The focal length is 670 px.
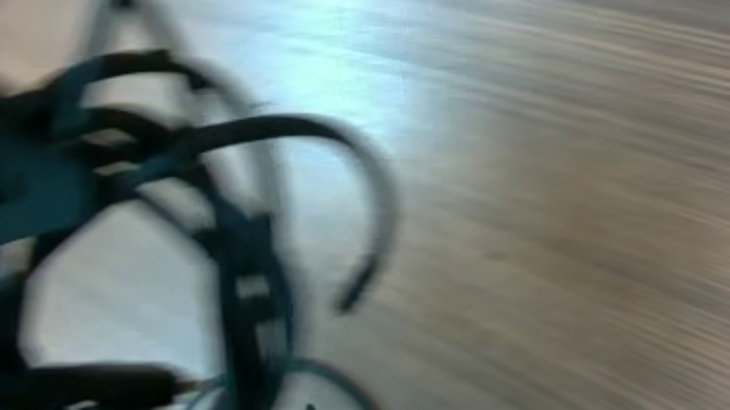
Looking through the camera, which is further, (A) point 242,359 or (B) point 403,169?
(B) point 403,169

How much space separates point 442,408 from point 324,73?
172 millimetres

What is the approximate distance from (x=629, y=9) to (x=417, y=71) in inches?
3.68

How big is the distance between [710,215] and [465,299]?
0.102 meters

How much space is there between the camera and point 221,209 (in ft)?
0.553

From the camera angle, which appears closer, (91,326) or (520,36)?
(520,36)

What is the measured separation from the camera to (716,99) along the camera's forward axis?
261 mm

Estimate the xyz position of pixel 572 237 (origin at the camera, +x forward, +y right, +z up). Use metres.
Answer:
(0.281, 0.085, -0.014)

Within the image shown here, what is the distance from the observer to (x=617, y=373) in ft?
0.883

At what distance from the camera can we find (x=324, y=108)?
33.9cm

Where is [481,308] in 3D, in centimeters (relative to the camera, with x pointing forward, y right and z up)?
(29.5, 5.0, -4.5)

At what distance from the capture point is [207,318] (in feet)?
1.187

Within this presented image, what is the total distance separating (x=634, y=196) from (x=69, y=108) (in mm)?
213

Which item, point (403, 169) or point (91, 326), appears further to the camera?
point (91, 326)

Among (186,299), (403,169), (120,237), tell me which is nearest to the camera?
(403,169)

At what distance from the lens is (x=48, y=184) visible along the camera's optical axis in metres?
0.144

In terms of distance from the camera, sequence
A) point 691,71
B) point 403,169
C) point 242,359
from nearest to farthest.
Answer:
point 242,359
point 691,71
point 403,169

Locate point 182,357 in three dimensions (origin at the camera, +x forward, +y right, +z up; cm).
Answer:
(36.8, -10.2, -8.5)

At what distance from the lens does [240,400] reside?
17.5 cm

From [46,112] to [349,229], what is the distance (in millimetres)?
189

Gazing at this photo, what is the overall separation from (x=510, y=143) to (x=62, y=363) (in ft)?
1.005

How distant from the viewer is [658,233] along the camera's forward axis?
10.48 inches

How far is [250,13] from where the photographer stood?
36.4 centimetres
